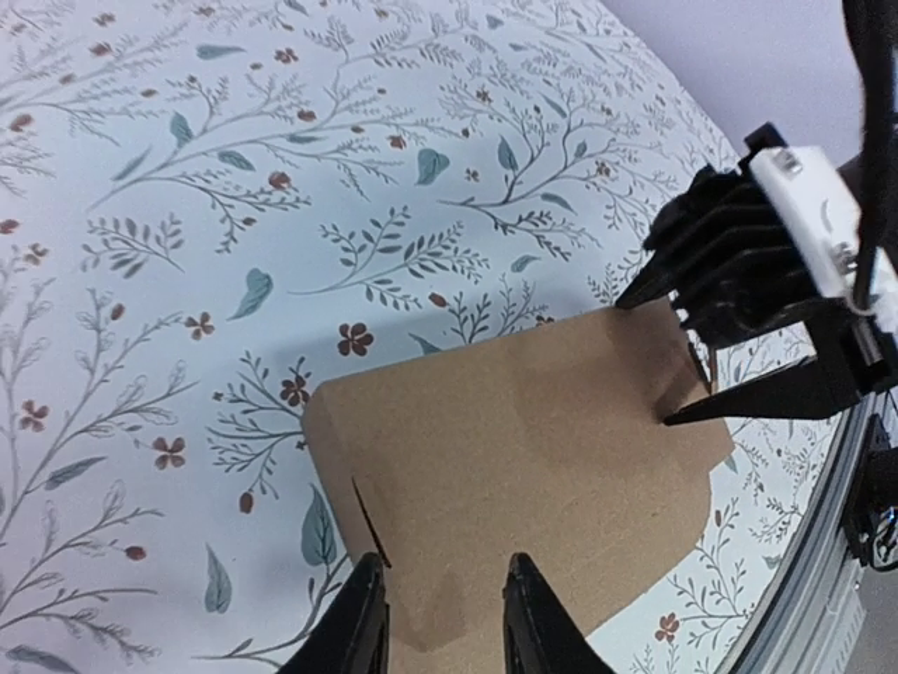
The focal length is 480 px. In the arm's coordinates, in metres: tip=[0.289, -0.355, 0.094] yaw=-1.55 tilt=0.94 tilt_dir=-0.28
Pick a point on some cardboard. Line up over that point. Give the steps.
Cardboard: pixel (481, 452)
Going straight down, the gripper lands at: (354, 558)
Gap right in the image ≈ 0.030 m
Gap up in the image ≈ 0.037 m
Image right, in the arm's axes = (cos(yaw), sin(yaw)) = (cos(-1.55), sin(-1.55)) = (0.021, -1.000)
Image up, in the arm's axes = (-sin(yaw), cos(yaw)) = (1.000, 0.021)
Move = gap right × image right + gap up × image up = 0.030 × (0.021, -1.000) + 0.037 × (1.000, 0.021) = (0.038, -0.029) m
New position = tip + move = (0.289, -0.355) + (0.038, -0.029) = (0.327, -0.384) m
Length of the move = √(0.038² + (-0.029)²) = 0.048 m
Lined up to begin with (within 0.02 m)? 0.048 ≥ 0.02, so no
